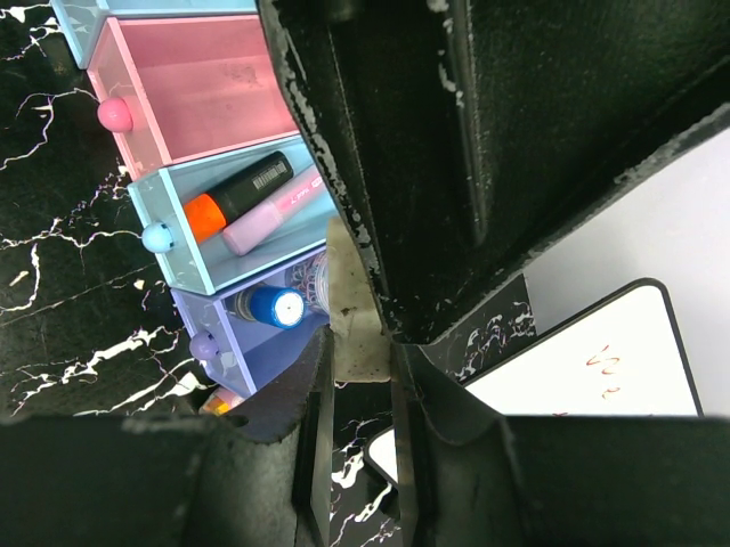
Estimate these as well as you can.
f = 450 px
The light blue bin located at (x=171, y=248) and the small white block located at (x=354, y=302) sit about 191 mm from each other.
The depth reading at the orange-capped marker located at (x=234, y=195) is 321 mm.
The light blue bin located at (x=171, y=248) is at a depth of 277 mm.
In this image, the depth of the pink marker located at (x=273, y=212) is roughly 340 mm.
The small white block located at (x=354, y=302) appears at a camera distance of 129 mm.
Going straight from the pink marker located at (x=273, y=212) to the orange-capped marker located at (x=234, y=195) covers 32 mm.
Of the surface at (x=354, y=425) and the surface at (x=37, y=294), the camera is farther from the surface at (x=354, y=425).
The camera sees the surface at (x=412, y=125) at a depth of 69 mm.
